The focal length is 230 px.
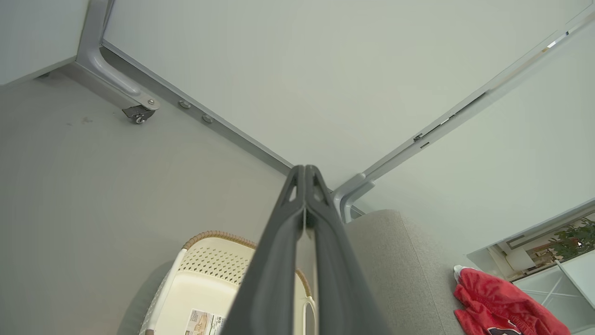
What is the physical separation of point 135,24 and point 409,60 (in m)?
0.743

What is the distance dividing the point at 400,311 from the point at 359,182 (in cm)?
49.8

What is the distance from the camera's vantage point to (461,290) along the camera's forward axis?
0.482m

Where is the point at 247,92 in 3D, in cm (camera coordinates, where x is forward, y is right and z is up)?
(69.2, -15.3, 21.1)

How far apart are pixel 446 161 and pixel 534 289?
10.948 ft

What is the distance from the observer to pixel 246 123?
2.507 ft

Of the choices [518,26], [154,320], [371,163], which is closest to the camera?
[154,320]

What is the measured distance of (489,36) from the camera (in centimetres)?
58.8

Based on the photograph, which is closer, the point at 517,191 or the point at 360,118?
the point at 360,118

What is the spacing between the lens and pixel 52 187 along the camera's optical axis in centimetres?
40.6

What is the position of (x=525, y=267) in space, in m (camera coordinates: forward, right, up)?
(3.529, 3.709, -1.729)

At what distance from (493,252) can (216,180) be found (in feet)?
14.921

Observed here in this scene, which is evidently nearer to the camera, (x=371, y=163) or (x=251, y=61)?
(x=251, y=61)

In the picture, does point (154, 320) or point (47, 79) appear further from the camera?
point (47, 79)

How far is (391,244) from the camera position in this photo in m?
0.590

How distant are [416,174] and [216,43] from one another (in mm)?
841

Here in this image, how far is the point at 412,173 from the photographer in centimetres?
90.3

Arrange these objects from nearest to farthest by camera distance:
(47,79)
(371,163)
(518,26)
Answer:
(47,79) < (518,26) < (371,163)

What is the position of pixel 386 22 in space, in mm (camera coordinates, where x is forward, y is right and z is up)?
(573, 225, 357)

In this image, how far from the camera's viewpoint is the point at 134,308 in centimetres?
38.9

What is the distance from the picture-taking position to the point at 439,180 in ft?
3.044

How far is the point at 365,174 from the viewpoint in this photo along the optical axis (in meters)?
0.910

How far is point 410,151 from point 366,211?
349 millimetres
